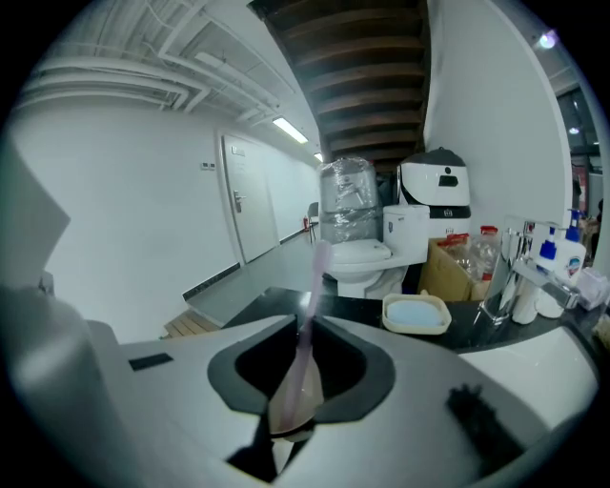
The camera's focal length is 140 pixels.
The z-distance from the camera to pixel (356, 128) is 139 cm.
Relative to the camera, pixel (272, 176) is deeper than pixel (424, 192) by 195 cm.
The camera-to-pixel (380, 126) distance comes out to 132 cm.
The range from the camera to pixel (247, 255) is 222 cm.
